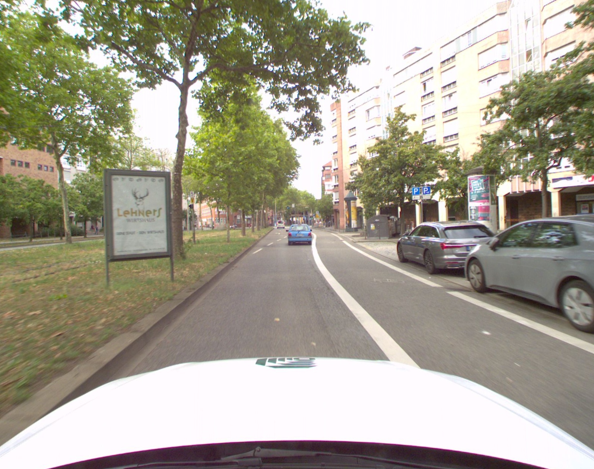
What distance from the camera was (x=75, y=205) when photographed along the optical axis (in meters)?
44.7

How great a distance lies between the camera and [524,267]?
6.28m

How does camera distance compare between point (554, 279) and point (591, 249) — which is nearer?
point (591, 249)

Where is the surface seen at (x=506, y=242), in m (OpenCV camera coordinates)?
(3.94, 0.13, 7.06)

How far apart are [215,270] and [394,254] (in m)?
8.85

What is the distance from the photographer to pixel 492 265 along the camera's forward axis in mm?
7228

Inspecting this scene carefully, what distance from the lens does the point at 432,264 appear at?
10.4 metres

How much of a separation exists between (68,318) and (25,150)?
31528 millimetres

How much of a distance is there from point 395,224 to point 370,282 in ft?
70.3

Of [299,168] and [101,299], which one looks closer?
[101,299]

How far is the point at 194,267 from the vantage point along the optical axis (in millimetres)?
10697

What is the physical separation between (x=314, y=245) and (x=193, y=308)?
57.2 ft

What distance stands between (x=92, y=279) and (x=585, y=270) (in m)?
9.66

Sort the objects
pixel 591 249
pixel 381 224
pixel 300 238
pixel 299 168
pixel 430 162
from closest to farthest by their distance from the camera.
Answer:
pixel 591 249 < pixel 300 238 < pixel 430 162 < pixel 381 224 < pixel 299 168

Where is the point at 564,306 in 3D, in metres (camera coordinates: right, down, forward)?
(3.84, 1.01, 5.46)

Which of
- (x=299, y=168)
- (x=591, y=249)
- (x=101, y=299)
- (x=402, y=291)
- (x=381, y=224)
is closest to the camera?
(x=591, y=249)

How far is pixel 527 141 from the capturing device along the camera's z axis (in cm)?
1883

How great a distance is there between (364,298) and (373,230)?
21063mm

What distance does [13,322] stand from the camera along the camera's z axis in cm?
479

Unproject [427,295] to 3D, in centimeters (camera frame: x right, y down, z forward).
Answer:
(261, 120, 749)

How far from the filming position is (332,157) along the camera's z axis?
61173mm

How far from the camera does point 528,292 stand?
6302 mm

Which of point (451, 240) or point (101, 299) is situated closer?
point (101, 299)
